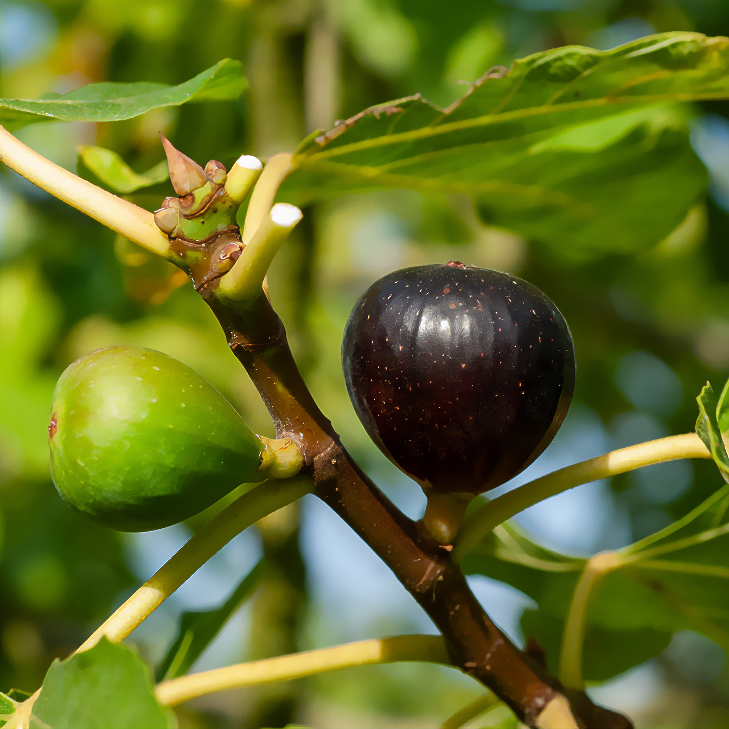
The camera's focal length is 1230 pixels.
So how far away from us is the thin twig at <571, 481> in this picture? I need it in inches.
10.1 in
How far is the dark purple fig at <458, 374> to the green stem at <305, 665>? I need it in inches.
3.1 in
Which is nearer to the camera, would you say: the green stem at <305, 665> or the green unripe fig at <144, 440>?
the green unripe fig
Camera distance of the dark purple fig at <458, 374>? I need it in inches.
9.8 in
